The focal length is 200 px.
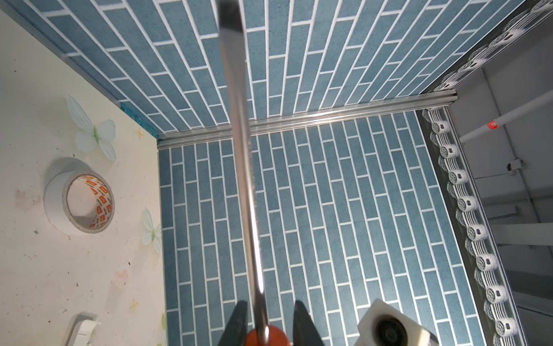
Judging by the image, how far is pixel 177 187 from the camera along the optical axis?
628mm

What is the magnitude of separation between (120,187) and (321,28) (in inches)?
19.21

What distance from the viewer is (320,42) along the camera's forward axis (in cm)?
43.3

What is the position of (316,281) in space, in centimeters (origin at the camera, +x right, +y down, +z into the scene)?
(11.4, 29.3, 55.9)

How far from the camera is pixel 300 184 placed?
633 millimetres

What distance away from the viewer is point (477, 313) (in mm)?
550

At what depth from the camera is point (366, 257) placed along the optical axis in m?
0.580

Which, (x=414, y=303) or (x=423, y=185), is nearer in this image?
(x=414, y=303)

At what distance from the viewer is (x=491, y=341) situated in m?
0.533

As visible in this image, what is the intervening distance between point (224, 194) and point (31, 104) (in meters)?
0.420

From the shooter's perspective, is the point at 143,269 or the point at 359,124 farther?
the point at 359,124

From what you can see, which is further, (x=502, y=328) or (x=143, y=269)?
(x=502, y=328)

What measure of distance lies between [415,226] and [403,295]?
0.620ft

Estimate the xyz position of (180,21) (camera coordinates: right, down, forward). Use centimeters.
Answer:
(-15.7, -22.7, 34.6)

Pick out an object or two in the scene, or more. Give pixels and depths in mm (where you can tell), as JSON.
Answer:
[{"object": "steel shaft", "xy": [243, 169]}, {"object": "tape roll", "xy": [80, 203], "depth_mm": 306}]

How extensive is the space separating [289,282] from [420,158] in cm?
54.5

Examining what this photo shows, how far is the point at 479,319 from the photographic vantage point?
1.794 ft

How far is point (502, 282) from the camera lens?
0.573 meters
